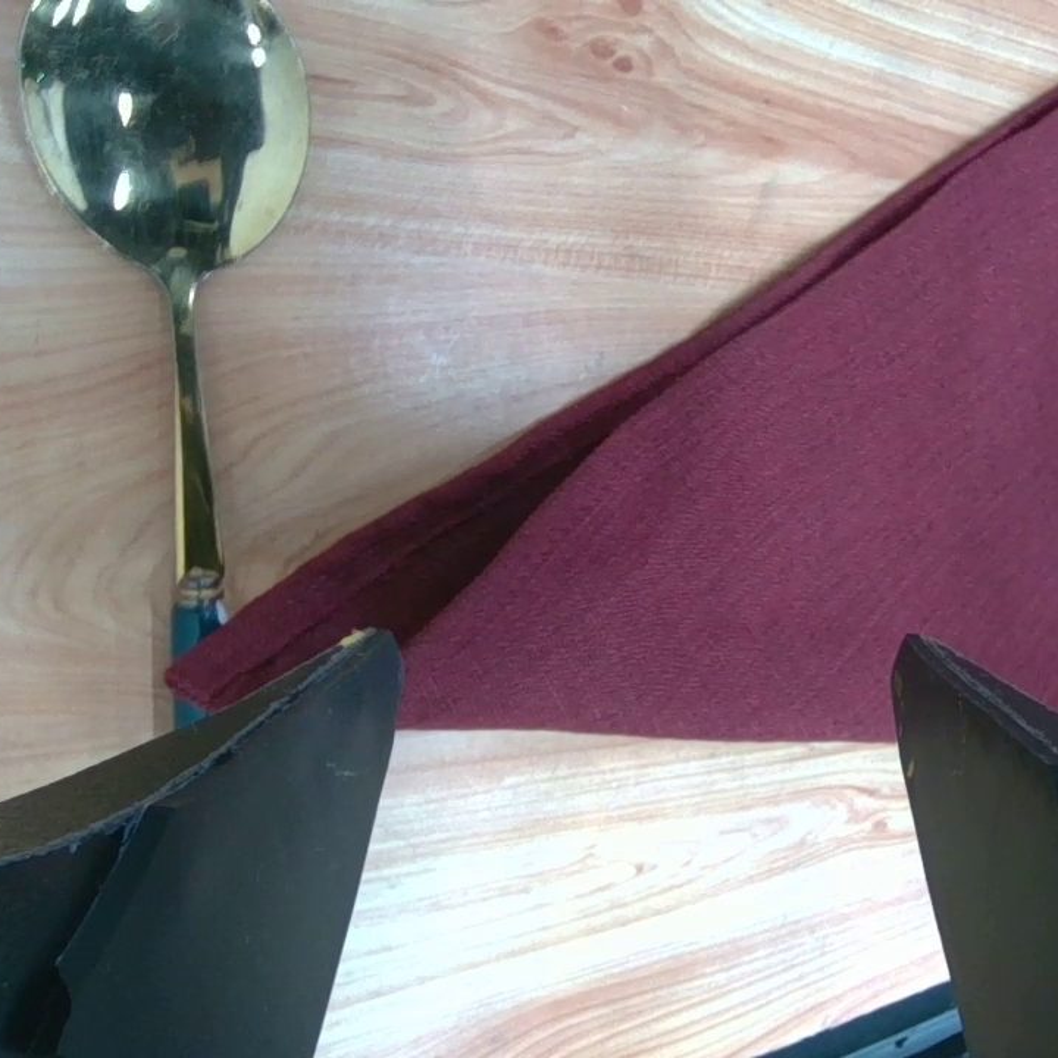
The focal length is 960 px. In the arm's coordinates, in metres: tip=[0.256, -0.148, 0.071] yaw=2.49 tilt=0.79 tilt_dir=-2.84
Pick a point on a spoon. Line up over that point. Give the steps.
Spoon: at (191, 441)
Spot straight below the gripper: (497, 562)
Gap right in the image ≈ -0.056 m
Gap up in the image ≈ 0.029 m
Image right, in the arm's axes = (cos(yaw), sin(yaw)) = (cos(2.49), sin(2.49)) = (-0.795, 0.606)
Image up, in the arm's axes = (-sin(yaw), cos(yaw)) = (-0.606, -0.795)
Move = gap right * image right + gap up * image up = -0.056 * (-0.795, 0.606) + 0.029 * (-0.606, -0.795) = (0.027, -0.057) m
Target = tip + move = (0.256, -0.148) + (0.027, -0.057) = (0.283, -0.205) m
Distance to move = sqrt(0.027^2 + (-0.057)^2) = 0.063 m
Lined up to begin with (within 0.02 m)? 0.063 >= 0.02, so no
